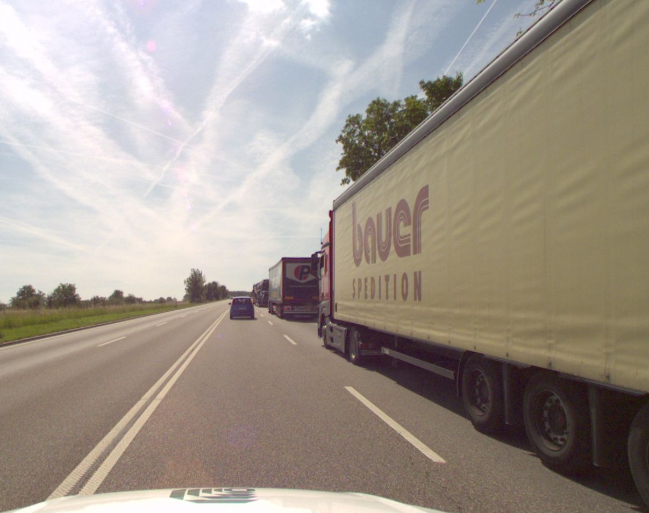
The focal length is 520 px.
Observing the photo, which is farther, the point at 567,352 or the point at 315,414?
the point at 315,414

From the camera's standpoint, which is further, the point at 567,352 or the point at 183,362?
the point at 183,362

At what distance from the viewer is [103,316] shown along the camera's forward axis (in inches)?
1266

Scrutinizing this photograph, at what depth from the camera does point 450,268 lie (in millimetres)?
6973

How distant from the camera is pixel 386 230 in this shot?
9542mm

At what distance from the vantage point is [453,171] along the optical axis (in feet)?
22.7

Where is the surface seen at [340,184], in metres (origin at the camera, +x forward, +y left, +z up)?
(27.03, -0.49, 3.49)

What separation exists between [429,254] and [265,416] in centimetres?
313

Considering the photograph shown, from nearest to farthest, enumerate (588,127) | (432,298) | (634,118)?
(634,118)
(588,127)
(432,298)

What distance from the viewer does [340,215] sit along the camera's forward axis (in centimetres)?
1324

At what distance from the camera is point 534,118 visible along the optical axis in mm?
5281

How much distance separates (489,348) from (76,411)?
511 cm

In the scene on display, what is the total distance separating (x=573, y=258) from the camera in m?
4.70

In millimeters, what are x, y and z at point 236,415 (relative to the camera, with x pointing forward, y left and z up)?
(6523, 1147, -2030)

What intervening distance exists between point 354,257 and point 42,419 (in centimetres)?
757

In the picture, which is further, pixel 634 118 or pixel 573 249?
pixel 573 249

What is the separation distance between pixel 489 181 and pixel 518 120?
0.73 metres

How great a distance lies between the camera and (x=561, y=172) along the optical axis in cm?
490

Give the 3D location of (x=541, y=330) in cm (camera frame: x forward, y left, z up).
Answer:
(507, -180, -66)

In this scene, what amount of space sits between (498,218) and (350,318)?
656cm

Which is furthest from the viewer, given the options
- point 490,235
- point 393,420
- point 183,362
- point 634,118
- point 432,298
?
point 183,362

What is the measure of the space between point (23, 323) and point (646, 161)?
24202 millimetres

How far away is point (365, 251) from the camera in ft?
35.7
